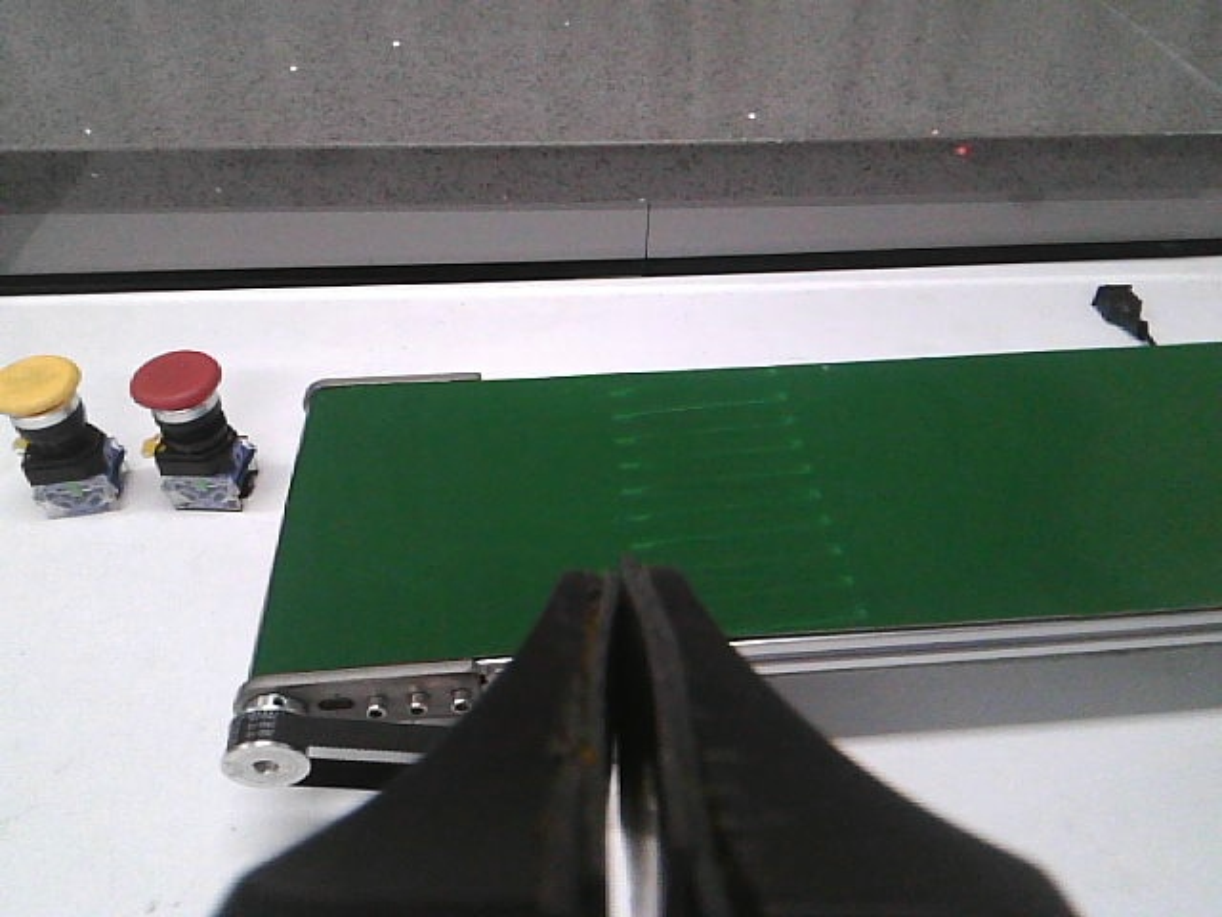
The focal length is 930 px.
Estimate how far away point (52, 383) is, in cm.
41.8
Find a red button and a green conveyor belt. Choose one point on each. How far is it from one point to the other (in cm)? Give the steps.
Red button: at (180, 381), depth ~ 42.2 cm
Green conveyor belt: at (1024, 486), depth ~ 38.7 cm
Difference across the image ~ 36.5 cm
Depth difference = 42.2 - 38.7 = 3.5 cm
Distance = sqrt(difference across the image**2 + depth difference**2) = sqrt(36.5**2 + 3.5**2) = 36.7 cm
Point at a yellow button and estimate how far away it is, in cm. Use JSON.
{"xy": [35, 383], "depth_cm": 41.8}
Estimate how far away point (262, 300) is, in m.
0.59
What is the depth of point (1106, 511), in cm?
37.8
